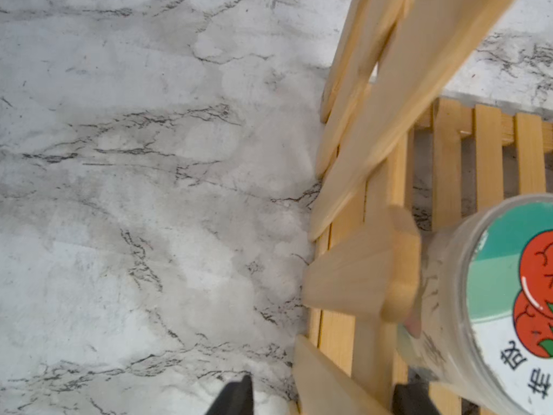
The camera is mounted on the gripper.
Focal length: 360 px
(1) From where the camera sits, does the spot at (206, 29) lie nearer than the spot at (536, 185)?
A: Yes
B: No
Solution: B: No
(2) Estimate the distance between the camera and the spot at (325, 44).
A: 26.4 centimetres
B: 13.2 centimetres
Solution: A: 26.4 centimetres
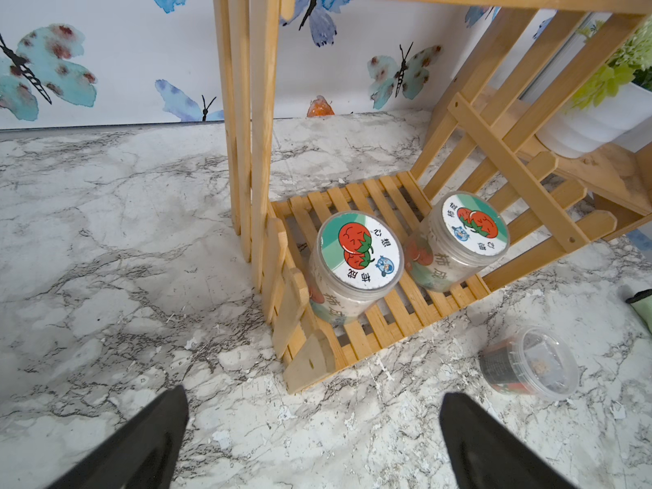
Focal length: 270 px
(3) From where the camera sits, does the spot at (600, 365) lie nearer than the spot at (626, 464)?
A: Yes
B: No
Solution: B: No
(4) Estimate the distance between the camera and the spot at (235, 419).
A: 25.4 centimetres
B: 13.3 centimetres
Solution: A: 25.4 centimetres
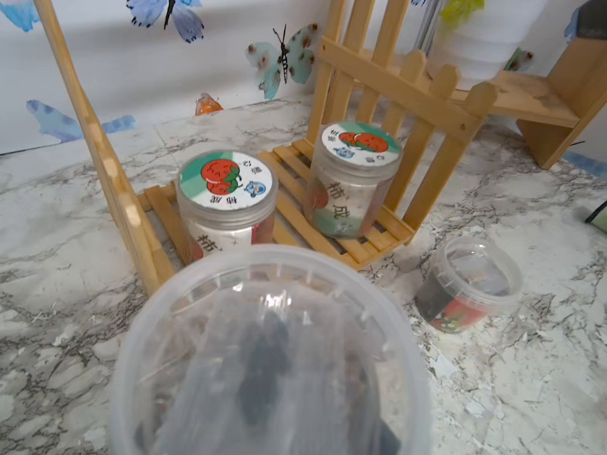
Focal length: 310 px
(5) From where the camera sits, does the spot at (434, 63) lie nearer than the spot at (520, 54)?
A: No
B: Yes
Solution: B: Yes
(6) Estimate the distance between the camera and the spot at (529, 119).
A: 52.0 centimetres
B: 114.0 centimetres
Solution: A: 52.0 centimetres
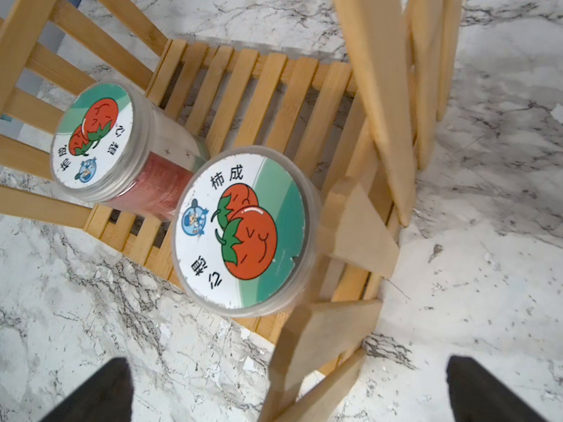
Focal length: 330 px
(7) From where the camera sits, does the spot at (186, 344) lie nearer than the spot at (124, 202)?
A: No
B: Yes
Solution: A: No
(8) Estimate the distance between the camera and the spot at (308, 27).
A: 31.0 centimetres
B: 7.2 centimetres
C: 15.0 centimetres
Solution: A: 31.0 centimetres
